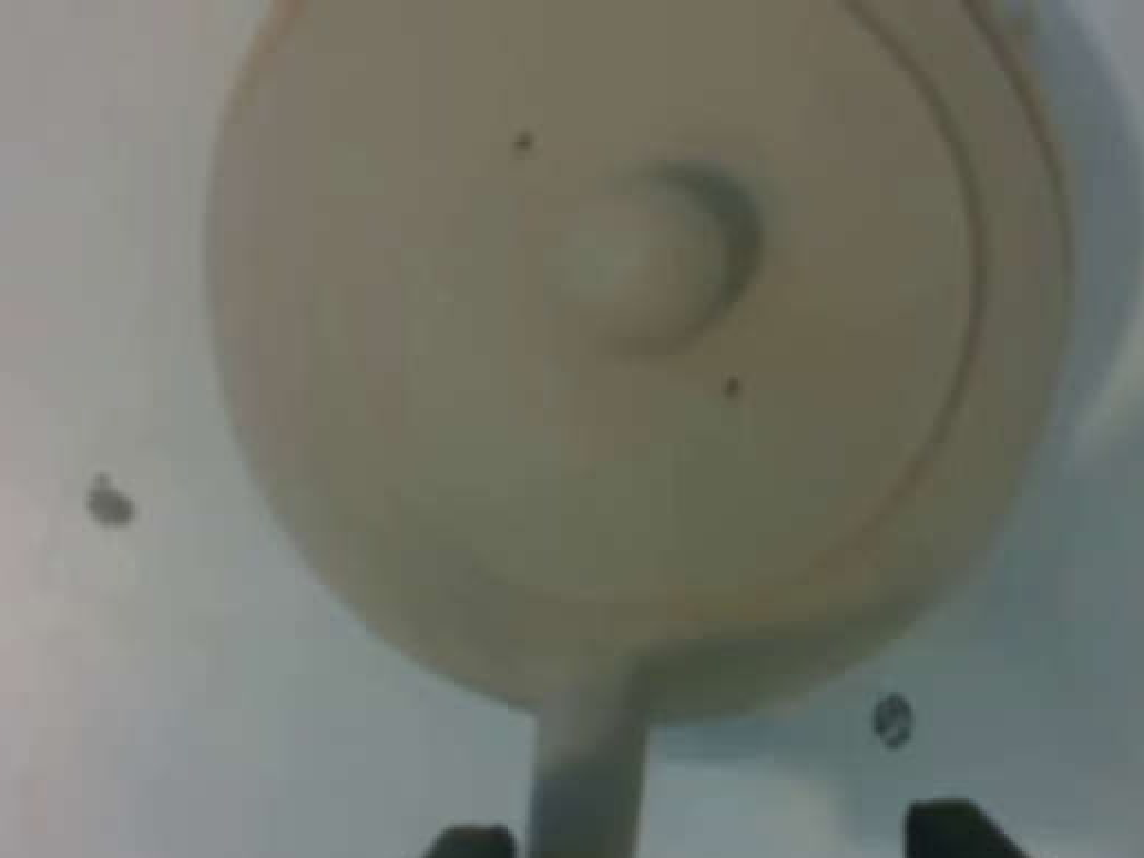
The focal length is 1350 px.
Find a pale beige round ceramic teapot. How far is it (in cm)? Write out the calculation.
Location: (641, 320)
Endpoints: (258, 475), (1023, 475)
Size in pixels = 1023 - 258 = 765 px
Physical size: about 10.4 cm
Distance from the camera = focal length * physical size / size in pixels = 1350 * 10.4 / 765 = 18.4 cm
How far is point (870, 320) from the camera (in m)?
0.176
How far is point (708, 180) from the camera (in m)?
0.172
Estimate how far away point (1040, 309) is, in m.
0.180
